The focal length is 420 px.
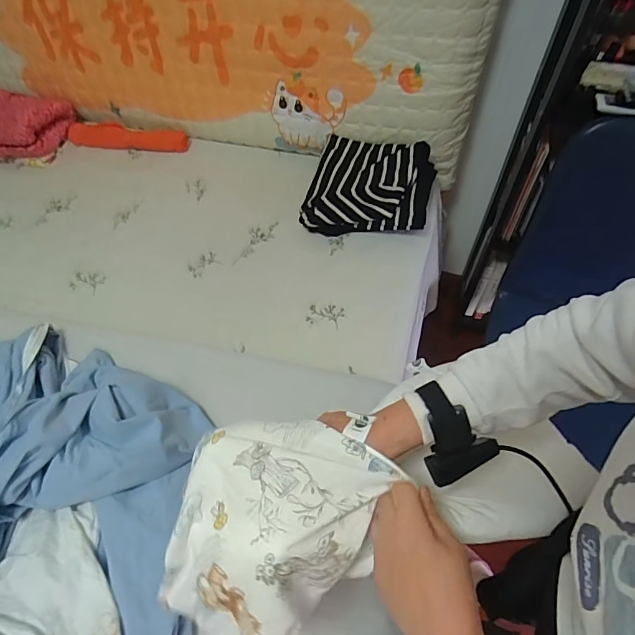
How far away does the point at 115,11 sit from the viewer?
3.597 feet

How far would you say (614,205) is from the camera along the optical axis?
34.81 inches

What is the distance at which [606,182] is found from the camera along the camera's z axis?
0.850 metres

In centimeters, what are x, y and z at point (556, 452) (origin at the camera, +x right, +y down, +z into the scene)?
(29.8, 17.0, 50.5)

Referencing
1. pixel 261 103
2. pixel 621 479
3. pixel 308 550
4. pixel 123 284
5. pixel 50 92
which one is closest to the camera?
pixel 621 479

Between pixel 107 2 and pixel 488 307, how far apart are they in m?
1.339

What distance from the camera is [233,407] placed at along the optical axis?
2.563ft

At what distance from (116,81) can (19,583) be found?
123.2cm

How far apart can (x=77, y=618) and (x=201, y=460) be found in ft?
1.034

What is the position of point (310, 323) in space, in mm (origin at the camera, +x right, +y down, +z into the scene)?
(-13, 17, 917)

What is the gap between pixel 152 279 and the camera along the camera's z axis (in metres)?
0.998

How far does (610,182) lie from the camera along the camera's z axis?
0.848m

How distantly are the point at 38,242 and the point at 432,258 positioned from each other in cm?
100.2

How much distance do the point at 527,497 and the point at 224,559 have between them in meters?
0.311

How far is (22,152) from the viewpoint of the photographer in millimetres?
1253

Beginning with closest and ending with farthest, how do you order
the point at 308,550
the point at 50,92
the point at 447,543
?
the point at 447,543, the point at 308,550, the point at 50,92

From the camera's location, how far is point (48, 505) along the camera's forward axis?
61.1cm

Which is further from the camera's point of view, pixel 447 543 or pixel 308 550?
pixel 308 550

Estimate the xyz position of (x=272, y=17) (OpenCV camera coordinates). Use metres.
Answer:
(-0.097, -0.665, 0.990)

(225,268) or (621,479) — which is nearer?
(621,479)

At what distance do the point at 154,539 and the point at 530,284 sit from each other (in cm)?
100.7

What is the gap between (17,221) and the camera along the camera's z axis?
115.3 centimetres

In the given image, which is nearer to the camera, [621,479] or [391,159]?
[621,479]
